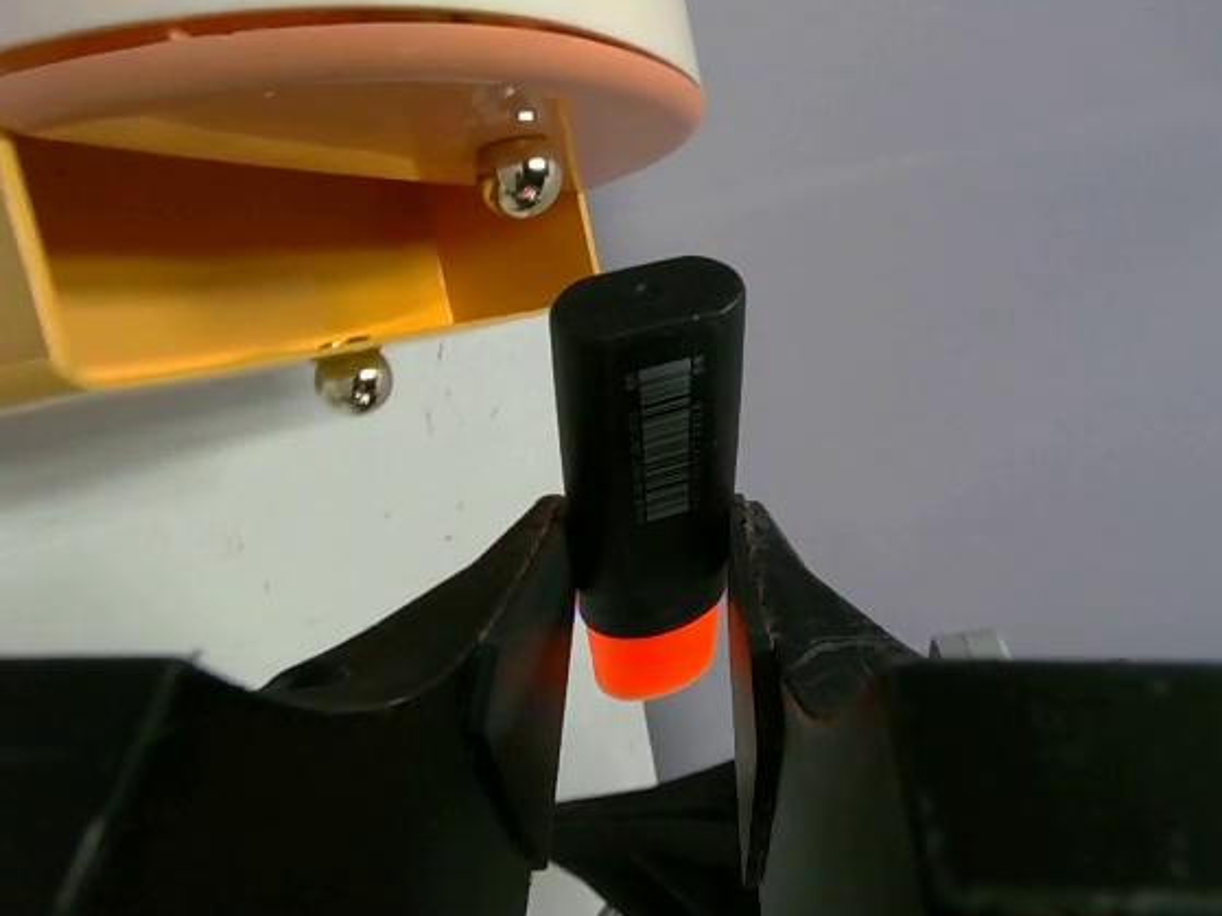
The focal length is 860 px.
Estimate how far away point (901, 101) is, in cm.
59.8
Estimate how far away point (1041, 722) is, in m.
0.032
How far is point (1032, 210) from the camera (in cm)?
57.7
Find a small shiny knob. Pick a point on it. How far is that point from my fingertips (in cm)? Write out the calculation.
Where the fingertips would meet: pixel (652, 518), depth ≈ 14.9 cm
Small shiny knob: pixel (353, 381), depth ≈ 25.8 cm
Forward = object depth - fingertip depth = 25.8 - 14.9 = 10.9 cm
Right of the fingertips ≈ -9.4 cm
Down from the fingertips ≈ -2.9 cm
Total distance = √(forward² + right² + down²) = √(10.9² + (-9.4)² + (-2.9)²) = 14.7 cm
